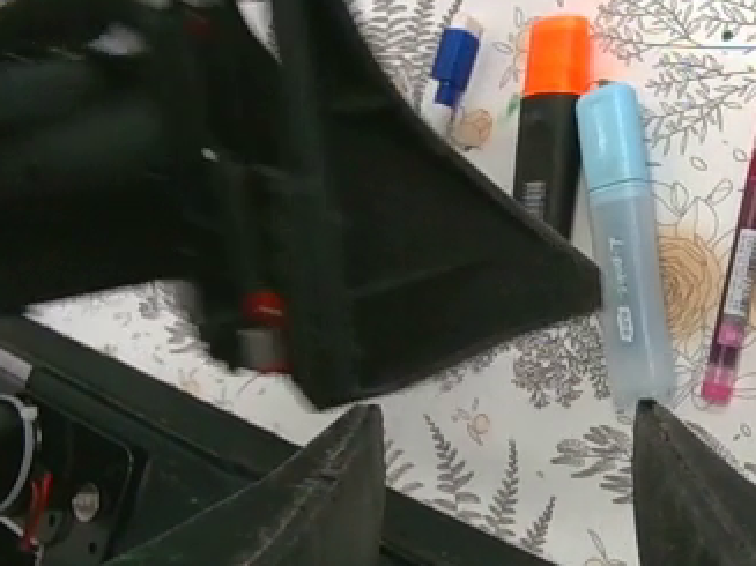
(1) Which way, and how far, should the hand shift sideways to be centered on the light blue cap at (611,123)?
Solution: That's 0.04 m right.
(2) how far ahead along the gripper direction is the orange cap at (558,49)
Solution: Around 0.22 m forward.
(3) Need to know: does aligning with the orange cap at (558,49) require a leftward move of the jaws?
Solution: no
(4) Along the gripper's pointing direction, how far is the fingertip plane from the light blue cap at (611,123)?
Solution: Around 0.18 m forward.
